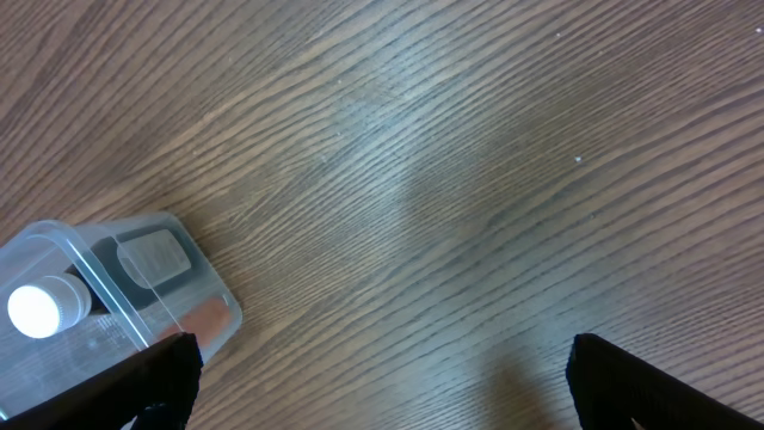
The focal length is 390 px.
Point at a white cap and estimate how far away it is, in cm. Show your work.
Position in the image: (49, 303)
Opposite edges: (39, 280), (60, 330)
Span in pixels = √((60 - 39)² + (330 - 280)²) = 54 px
Actual span ≈ 2.9 cm
Depth = focal length × actual span / span in pixels = 390 × 2.9 / 54 = 20.9 cm
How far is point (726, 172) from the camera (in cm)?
23.6
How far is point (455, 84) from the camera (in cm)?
25.3
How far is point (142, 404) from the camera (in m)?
0.08
